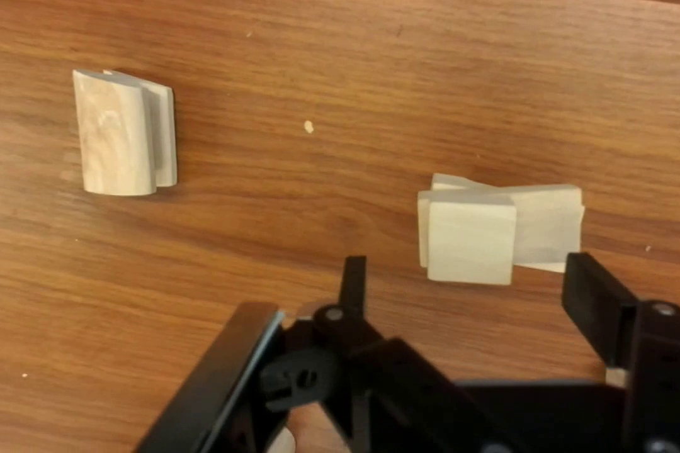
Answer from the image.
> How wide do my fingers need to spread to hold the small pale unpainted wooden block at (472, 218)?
3.3 cm
